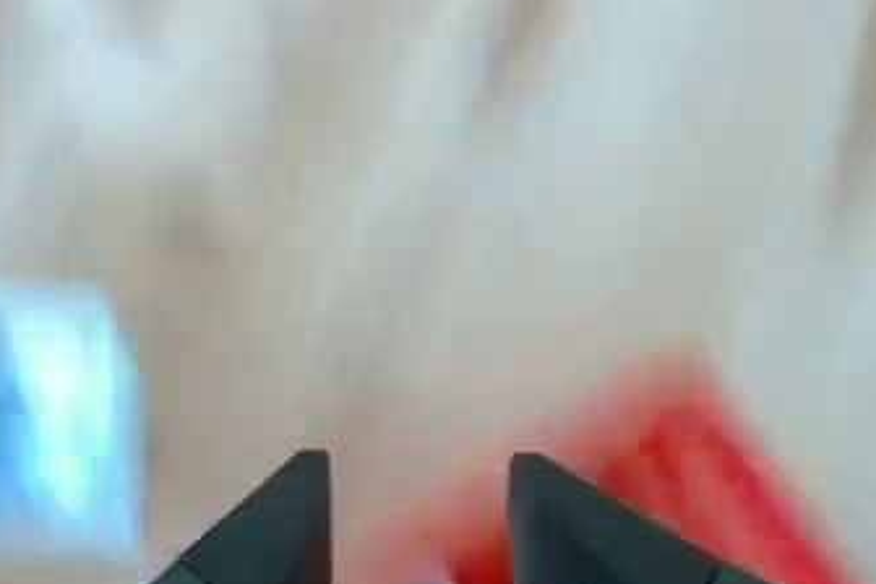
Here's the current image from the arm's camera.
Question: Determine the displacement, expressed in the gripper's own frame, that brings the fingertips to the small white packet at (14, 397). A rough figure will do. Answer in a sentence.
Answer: Move the gripper 10cm to the left, 3cm down and 10cm forward.

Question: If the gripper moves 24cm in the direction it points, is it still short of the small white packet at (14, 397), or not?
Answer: No.

